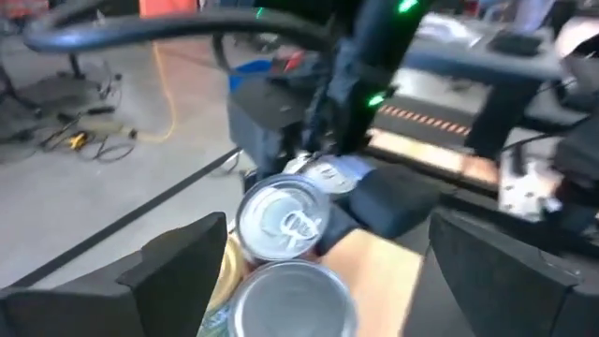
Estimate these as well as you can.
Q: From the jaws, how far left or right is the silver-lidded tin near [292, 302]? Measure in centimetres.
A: 1.7 left
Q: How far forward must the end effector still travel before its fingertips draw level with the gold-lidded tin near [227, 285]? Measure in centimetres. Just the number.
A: 8.2
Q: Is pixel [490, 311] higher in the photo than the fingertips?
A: no
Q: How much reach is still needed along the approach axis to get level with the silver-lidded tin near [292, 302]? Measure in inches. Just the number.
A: 2.8
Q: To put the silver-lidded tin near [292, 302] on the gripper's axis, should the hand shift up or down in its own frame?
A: down
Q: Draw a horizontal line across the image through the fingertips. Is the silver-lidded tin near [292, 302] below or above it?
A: below
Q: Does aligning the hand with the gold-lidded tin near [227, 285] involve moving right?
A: no
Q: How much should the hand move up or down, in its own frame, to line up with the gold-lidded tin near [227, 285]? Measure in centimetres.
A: 9.7 down
